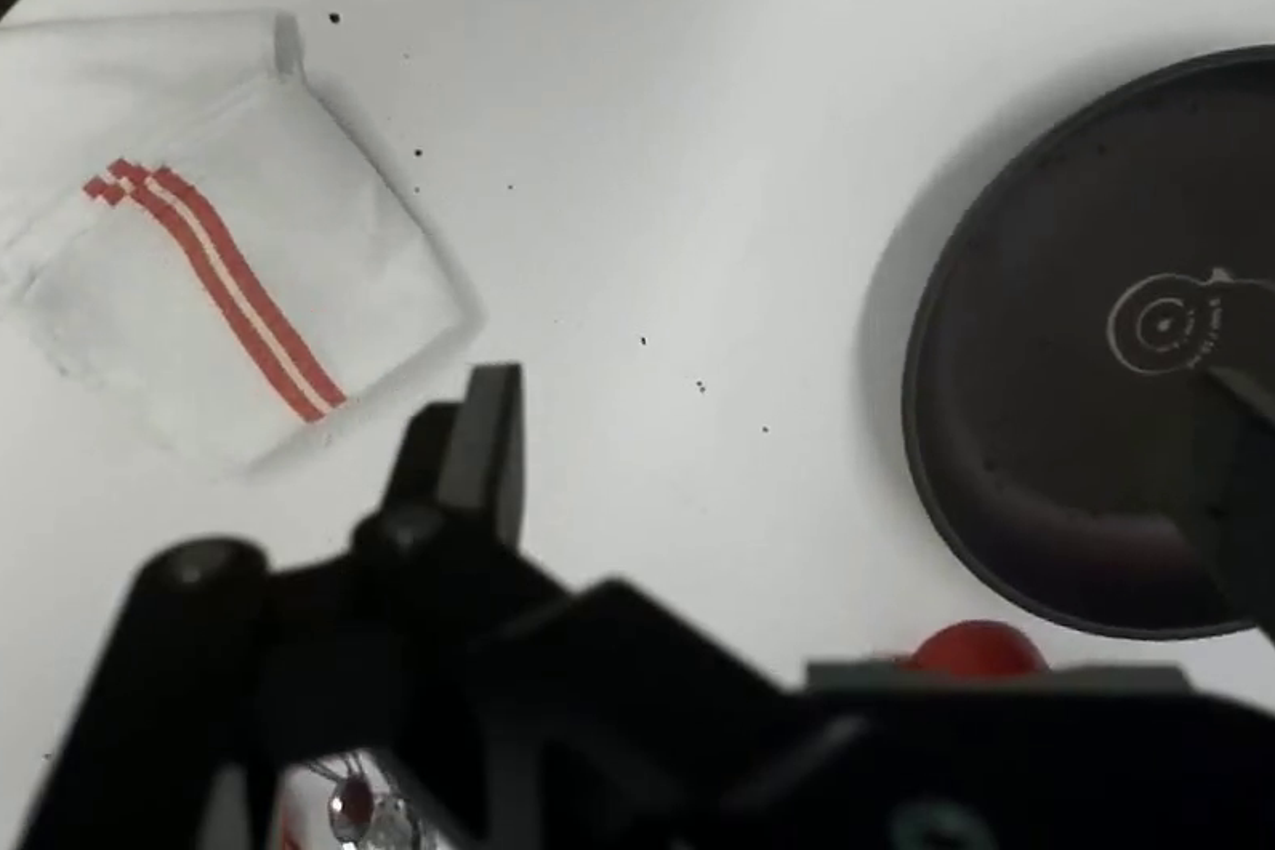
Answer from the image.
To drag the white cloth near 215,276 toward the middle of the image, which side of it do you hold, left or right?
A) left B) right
B) right
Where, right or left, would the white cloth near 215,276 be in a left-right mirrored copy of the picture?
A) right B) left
A) right
